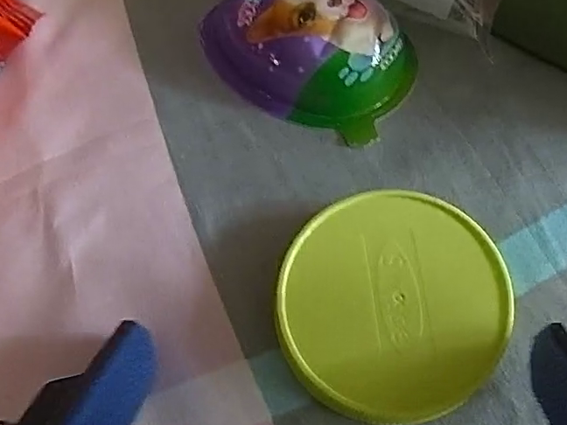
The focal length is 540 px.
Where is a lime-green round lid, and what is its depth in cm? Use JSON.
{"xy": [395, 294], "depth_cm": 12.0}
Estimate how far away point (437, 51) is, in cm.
17.0
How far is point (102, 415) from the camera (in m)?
0.08
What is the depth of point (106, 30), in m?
0.17
